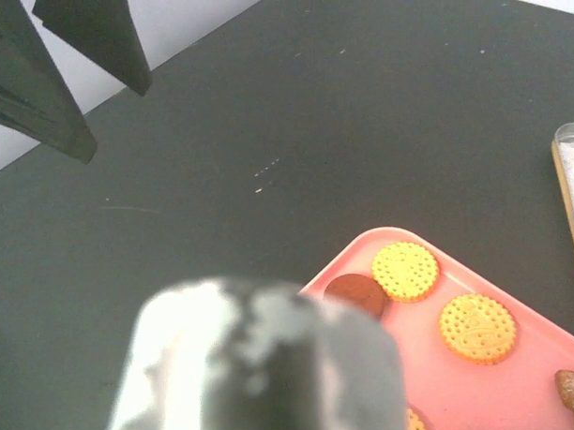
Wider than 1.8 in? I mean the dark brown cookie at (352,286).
No

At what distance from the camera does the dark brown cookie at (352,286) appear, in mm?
295 mm

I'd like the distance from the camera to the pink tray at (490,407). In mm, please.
248 mm

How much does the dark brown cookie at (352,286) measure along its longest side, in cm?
4.1 cm

